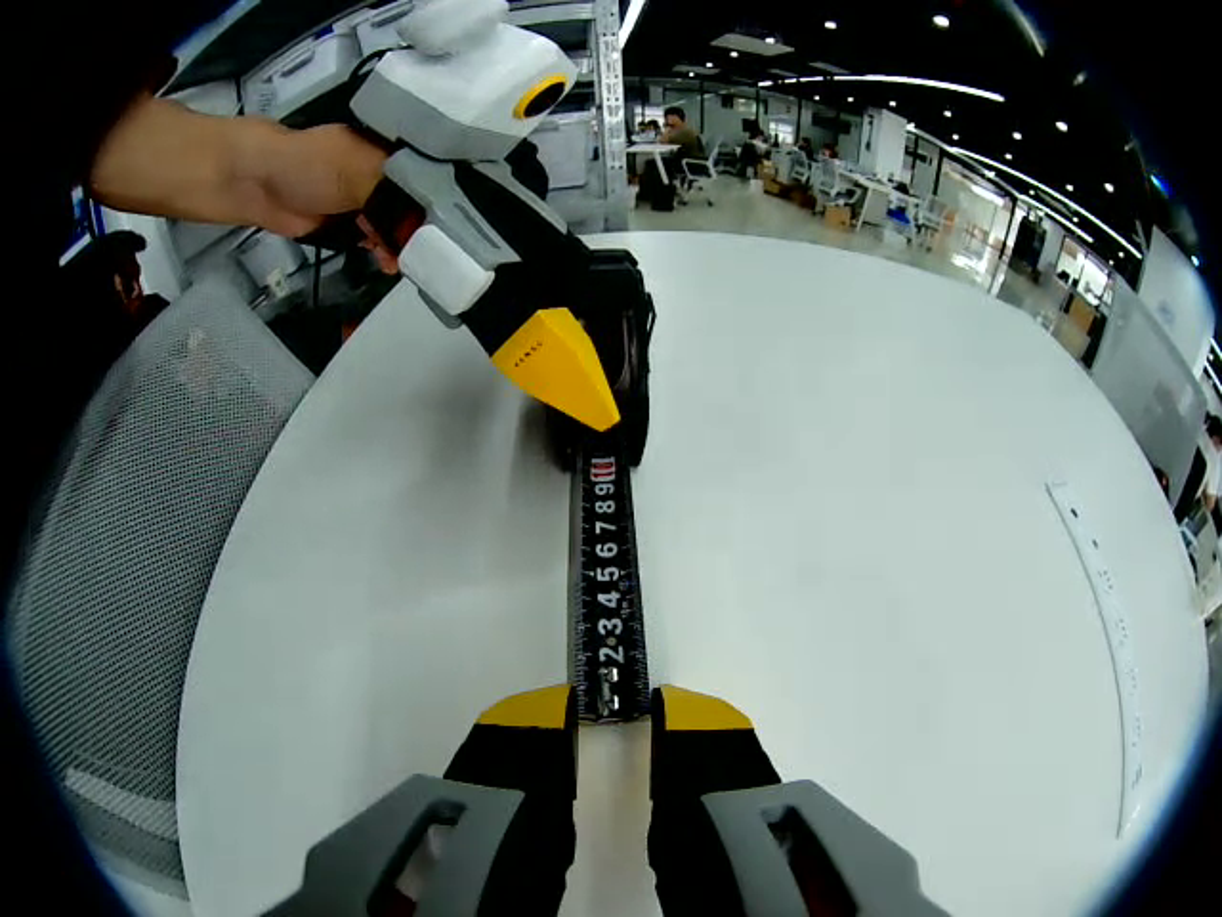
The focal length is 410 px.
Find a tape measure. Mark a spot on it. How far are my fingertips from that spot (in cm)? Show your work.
Where the fingertips would meet: pixel (627, 673), depth ~ 12.5 cm
Tape measure: pixel (608, 673), depth ~ 11.2 cm
Ahead = object depth - fingertip depth = 11.2 - 12.5 = -1.3 cm
Right of the fingertips ~ -0.6 cm
Down from the fingertips ~ -0.7 cm
Straight-line distance = sqrt(ahead**2 + right**2 + down**2) = sqrt((-1.3)**2 + (-0.6)**2 + (-0.7)**2) = 1.6 cm
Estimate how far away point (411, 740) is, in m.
0.112
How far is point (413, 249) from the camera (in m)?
0.111
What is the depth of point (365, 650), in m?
0.133
